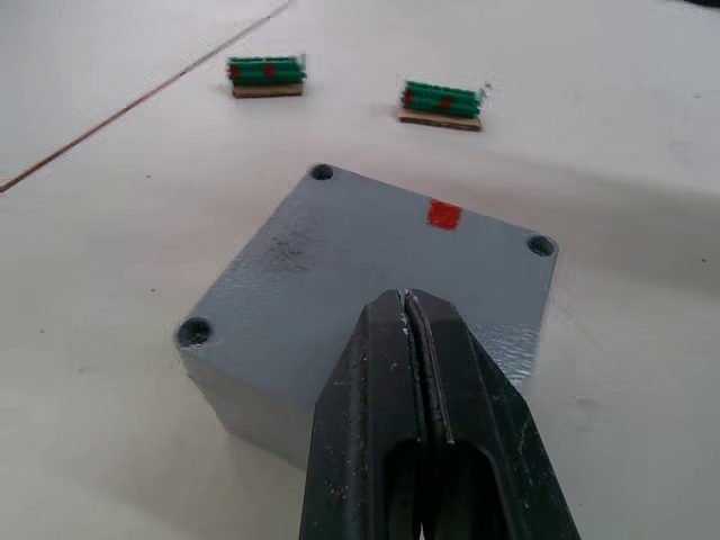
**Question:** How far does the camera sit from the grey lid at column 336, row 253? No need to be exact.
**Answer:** 12 cm

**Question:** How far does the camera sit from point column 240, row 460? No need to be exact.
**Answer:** 13 cm

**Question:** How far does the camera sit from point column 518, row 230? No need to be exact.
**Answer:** 13 cm

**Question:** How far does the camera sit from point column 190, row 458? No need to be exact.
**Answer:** 13 cm

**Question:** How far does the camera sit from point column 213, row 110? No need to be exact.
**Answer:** 26 cm

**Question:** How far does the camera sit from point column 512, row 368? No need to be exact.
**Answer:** 10 cm

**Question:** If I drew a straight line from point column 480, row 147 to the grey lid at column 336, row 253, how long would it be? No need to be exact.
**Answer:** 17 cm

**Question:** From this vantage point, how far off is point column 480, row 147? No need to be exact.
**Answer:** 26 cm

